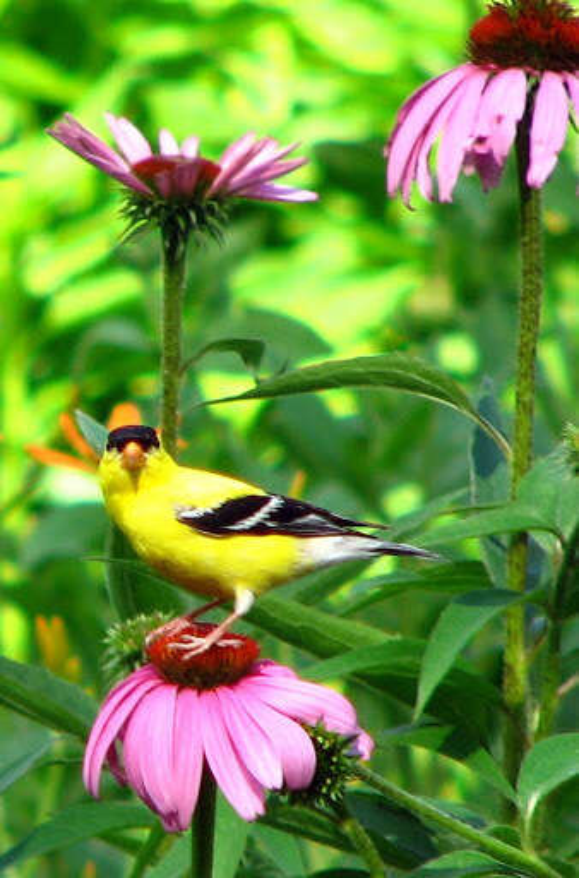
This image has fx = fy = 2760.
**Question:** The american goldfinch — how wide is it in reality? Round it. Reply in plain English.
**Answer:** Width-wise, the american goldfinch comes in at 6 cm.

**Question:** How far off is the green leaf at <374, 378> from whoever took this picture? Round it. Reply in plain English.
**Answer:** The distance from the camera to the green leaf at <374, 378> is 85 cm.

